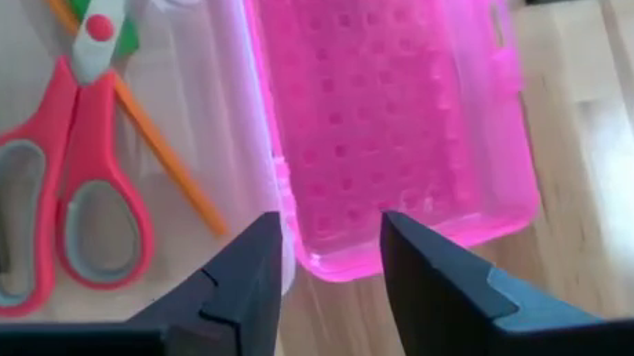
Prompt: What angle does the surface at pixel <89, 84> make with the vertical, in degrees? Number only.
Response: 80

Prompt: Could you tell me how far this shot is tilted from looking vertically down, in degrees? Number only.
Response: 20

